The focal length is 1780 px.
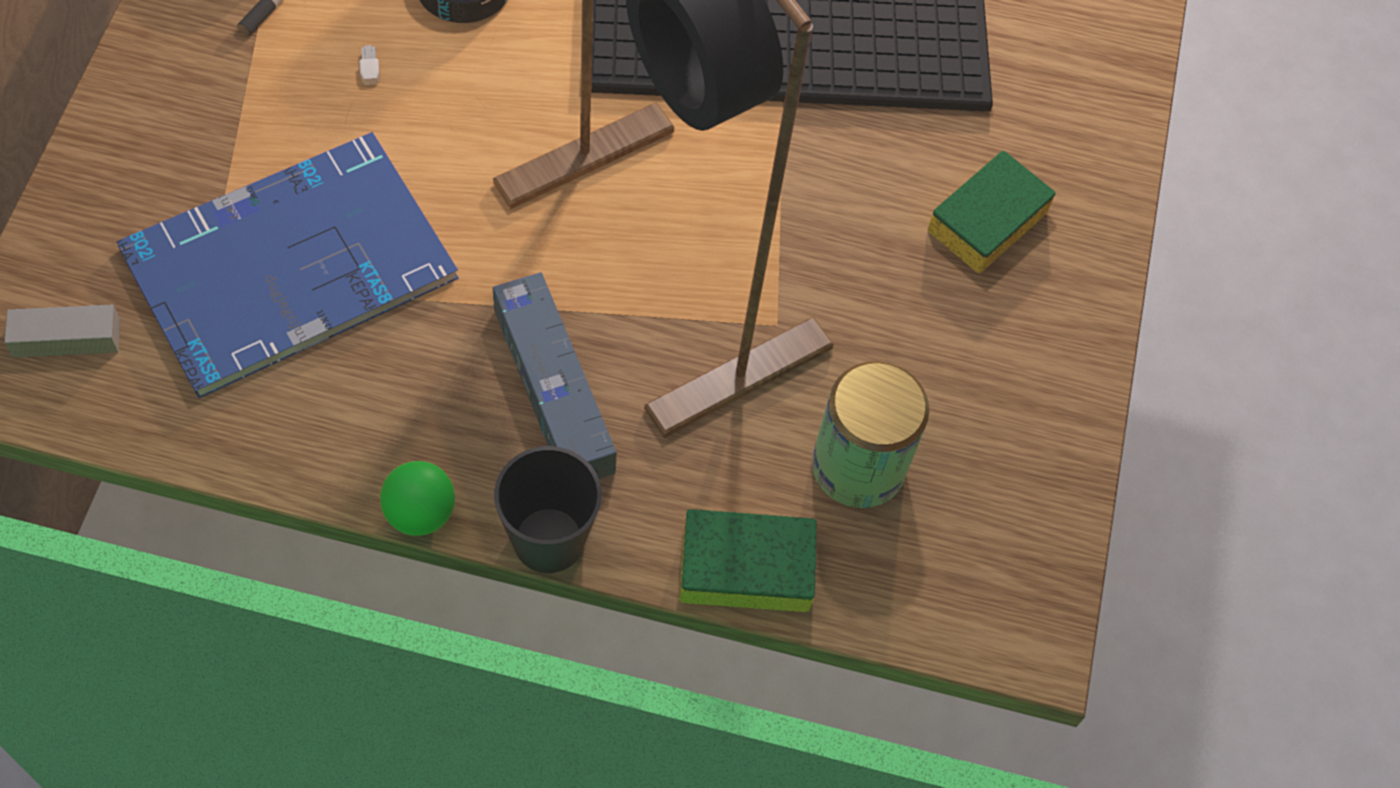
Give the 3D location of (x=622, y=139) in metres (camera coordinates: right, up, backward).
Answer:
(-0.066, 0.216, -1.504)

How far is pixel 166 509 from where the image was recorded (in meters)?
2.04

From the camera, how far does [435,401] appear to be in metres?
1.39

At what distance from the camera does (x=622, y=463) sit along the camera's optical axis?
1379 mm

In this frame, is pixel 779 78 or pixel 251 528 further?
pixel 251 528

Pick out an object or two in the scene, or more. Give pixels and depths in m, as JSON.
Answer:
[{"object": "cup", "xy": [548, 506], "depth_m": 1.349}, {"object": "sponge", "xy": [748, 560], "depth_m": 1.313}]

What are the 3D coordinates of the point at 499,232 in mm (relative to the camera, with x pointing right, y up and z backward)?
(-166, 133, -1467)

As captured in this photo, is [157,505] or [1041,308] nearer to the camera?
[1041,308]

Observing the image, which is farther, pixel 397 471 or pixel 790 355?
pixel 790 355

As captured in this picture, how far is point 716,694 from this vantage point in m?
1.99

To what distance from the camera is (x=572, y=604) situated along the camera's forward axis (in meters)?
2.02

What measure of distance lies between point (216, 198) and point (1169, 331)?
1.27 metres

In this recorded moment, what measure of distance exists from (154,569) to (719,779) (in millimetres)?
407

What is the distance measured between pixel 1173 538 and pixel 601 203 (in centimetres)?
95.9

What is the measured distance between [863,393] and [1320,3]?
1.54m

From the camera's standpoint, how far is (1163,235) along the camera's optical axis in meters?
2.31

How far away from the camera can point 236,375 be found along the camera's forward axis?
1384 mm

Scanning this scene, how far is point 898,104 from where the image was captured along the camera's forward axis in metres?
1.55
